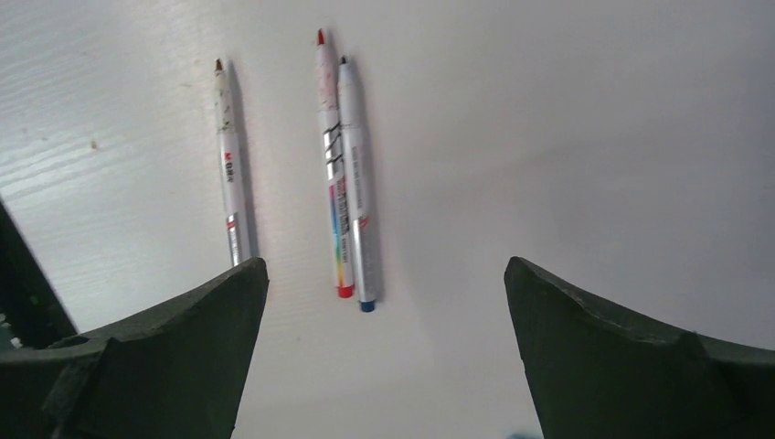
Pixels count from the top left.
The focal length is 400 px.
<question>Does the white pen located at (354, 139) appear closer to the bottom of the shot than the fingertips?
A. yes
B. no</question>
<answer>B</answer>
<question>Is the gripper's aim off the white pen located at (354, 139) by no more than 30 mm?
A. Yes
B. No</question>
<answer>A</answer>
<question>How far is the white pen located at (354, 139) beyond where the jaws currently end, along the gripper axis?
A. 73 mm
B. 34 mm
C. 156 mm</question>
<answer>A</answer>
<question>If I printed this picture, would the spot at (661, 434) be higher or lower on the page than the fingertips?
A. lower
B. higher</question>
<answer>A</answer>
